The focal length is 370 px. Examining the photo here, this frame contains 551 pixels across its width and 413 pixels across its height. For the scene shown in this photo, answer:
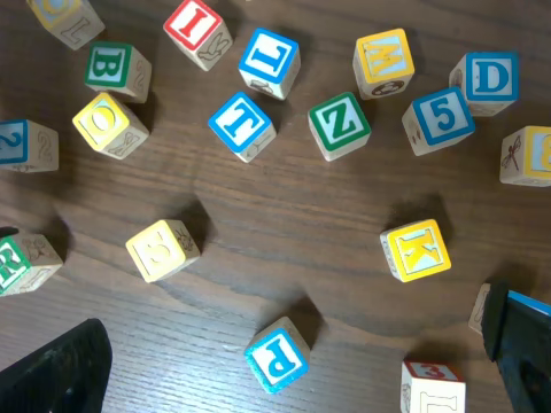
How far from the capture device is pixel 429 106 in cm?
21.8

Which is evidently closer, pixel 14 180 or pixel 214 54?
pixel 214 54

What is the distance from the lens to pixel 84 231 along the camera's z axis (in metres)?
0.272

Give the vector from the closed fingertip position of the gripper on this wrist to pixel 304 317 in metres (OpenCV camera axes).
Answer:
(0.017, 0.040, 0.154)

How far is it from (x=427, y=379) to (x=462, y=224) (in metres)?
0.100

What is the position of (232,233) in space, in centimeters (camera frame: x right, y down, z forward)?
(-2.9, 1.9, 25.9)

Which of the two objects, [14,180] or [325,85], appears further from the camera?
[14,180]

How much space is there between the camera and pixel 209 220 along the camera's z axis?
0.857 feet

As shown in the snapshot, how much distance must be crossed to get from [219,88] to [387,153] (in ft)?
0.414

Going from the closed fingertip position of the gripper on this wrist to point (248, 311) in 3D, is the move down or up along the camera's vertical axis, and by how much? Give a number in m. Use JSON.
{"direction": "down", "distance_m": 0.037}

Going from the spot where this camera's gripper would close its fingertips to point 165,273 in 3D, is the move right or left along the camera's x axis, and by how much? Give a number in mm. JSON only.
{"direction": "left", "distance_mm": 70}

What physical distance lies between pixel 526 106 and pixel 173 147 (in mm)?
243

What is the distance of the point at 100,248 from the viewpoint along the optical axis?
0.884 ft

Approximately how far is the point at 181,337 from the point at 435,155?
0.697 feet

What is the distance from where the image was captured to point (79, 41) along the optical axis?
0.908 ft

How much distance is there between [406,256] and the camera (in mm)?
214

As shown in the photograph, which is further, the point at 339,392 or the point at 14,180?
the point at 14,180

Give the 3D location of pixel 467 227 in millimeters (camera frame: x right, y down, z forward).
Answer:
(127, 14, 241)

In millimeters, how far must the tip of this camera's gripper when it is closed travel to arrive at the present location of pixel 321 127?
157

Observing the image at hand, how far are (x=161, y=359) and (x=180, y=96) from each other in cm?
18.5

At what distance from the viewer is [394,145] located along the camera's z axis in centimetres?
25.0

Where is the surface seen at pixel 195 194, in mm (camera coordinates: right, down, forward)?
(-56, -8, 264)

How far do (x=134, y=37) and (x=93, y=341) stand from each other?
25.3cm

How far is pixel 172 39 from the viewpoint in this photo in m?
0.256

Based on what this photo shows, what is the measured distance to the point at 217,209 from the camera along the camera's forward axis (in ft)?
0.857
